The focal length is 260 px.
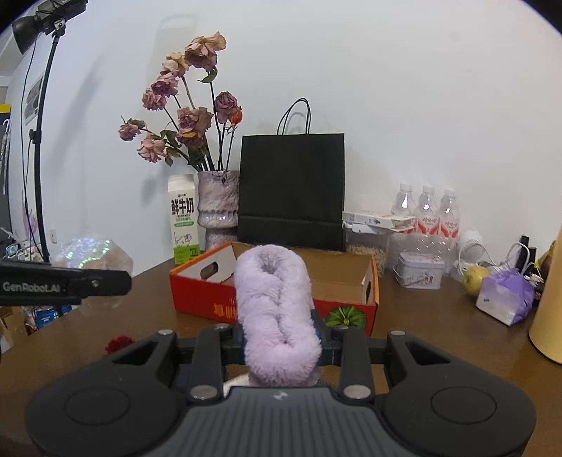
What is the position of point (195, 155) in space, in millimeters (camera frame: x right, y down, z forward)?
(-222, -252, 611)

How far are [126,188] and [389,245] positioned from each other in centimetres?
92.3

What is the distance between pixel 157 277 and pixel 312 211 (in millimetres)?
390

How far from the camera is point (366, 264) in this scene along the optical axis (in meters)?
0.523

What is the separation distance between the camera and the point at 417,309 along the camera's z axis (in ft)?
1.417

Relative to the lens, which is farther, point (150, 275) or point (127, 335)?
point (150, 275)

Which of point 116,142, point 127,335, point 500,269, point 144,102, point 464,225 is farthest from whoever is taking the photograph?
point 116,142

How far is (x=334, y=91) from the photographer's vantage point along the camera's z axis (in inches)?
22.81

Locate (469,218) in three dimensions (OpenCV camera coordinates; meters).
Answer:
(0.501, -0.094, 0.564)

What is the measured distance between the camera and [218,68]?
0.638 metres

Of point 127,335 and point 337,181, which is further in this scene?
point 337,181

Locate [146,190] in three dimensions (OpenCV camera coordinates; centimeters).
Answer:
(-48.4, -22.5, 82.6)

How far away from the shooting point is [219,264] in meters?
0.545

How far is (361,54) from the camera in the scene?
0.524 meters

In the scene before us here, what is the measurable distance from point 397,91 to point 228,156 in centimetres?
48.8

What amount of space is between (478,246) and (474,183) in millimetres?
170

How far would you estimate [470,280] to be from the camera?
452mm

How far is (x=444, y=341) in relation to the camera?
1.082 feet

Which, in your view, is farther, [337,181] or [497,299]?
[337,181]

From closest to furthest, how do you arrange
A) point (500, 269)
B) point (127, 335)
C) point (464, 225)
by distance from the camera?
point (127, 335)
point (500, 269)
point (464, 225)

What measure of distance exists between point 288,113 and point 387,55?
32.8 cm

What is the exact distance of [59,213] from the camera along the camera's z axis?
1.049 meters

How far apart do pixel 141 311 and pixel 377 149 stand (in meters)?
0.643
